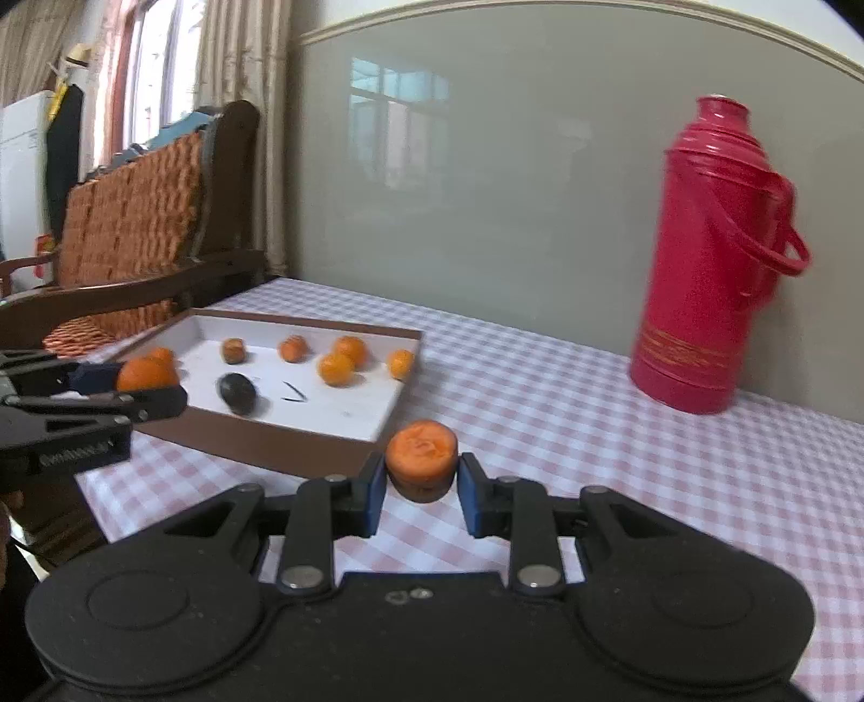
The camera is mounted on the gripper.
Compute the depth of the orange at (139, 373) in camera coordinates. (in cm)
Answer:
19.2 centimeters
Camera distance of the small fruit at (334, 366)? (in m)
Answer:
0.405 meters
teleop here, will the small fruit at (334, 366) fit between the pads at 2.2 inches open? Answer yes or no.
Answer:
yes
